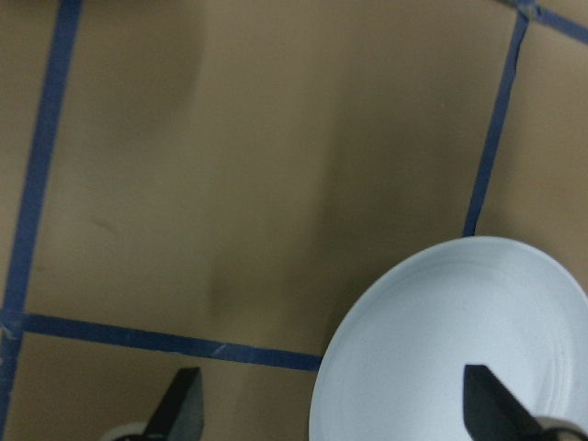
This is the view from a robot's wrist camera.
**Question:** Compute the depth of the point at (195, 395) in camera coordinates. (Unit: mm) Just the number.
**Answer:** 136

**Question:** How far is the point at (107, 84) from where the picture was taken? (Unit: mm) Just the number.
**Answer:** 213

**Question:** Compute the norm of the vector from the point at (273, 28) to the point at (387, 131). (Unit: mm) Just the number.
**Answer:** 86

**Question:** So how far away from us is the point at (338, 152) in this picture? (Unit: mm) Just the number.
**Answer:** 245

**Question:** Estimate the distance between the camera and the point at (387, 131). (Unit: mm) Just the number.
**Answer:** 251

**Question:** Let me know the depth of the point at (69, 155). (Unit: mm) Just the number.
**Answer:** 212

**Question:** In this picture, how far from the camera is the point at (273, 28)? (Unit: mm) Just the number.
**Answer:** 229

